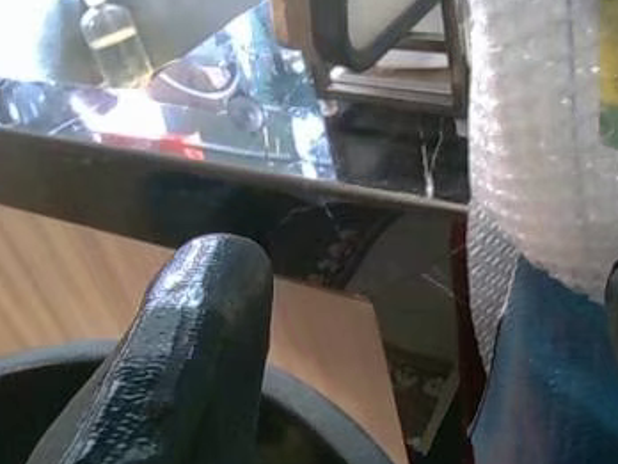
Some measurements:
Question: Tell me how far into the scene the point at <519, 384> sits, measured from the camera. Give it in cm. Leave out the unit.
Answer: 33.8

Question: What's the range from the camera to the point at <265, 313>, in cm? Leave out the unit.
Answer: 9.8

Question: Camera-wise, the point at <402, 45> or the point at <139, 248>, which is closer?
Answer: point at <402, 45>

